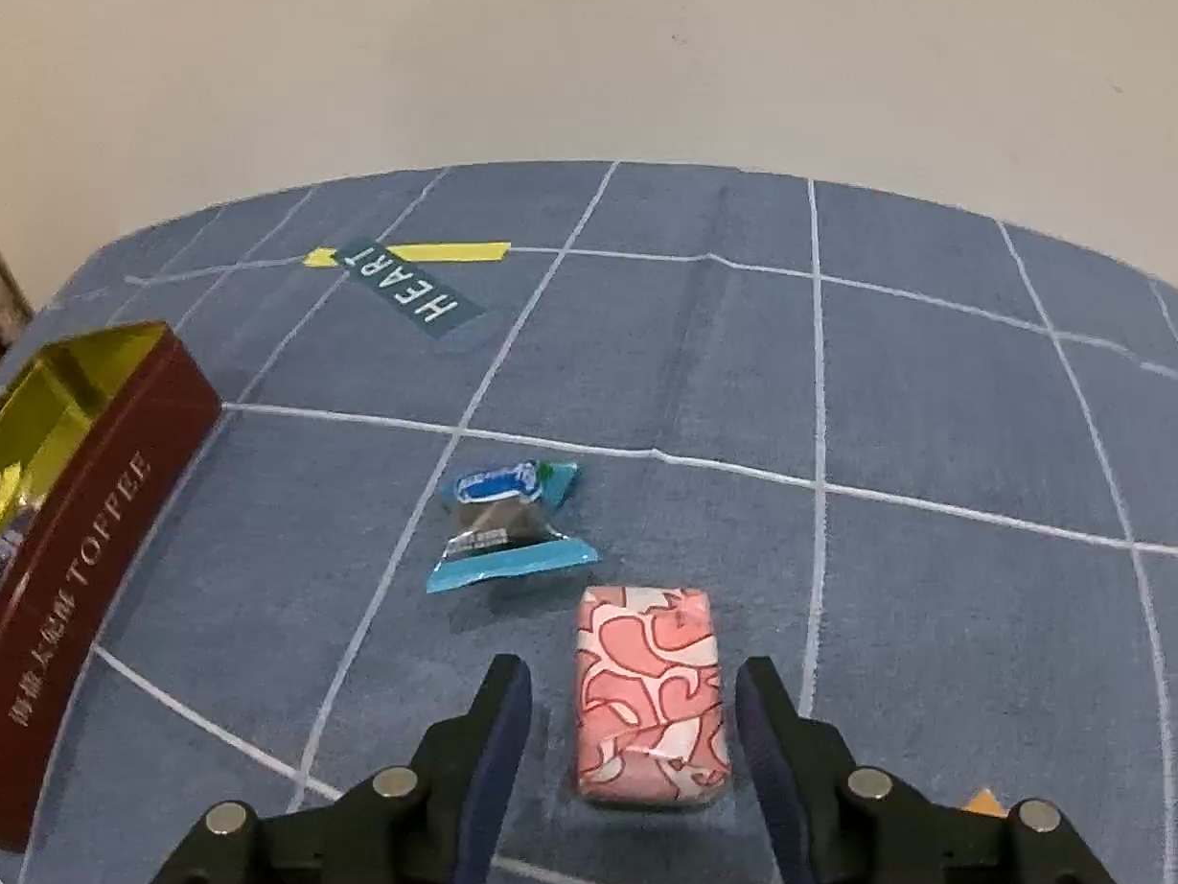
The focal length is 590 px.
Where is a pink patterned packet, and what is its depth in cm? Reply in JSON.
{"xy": [652, 700], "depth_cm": 12.0}
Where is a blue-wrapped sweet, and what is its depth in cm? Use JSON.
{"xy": [508, 527], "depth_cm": 14.8}
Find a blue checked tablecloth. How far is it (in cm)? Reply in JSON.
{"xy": [930, 427], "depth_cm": 19.4}
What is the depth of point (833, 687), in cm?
14.3
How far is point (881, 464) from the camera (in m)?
0.185
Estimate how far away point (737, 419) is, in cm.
19.9
